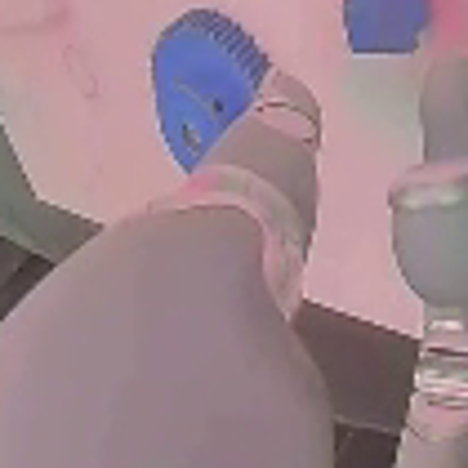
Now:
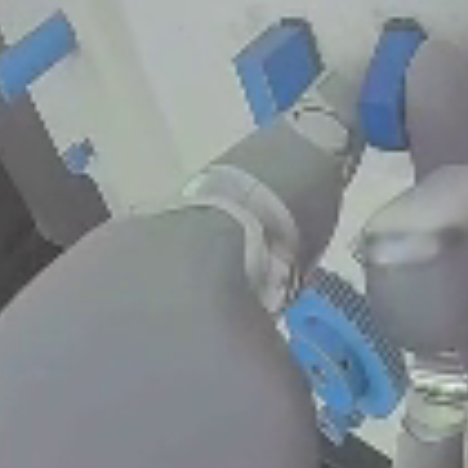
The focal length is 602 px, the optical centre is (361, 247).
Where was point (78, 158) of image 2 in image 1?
out of view
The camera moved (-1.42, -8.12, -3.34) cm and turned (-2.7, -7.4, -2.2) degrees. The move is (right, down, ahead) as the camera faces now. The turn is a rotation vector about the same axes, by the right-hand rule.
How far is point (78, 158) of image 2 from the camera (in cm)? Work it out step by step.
In image 1: out of view, so can't triangulate
Depth by eye ≈ 30.1 cm
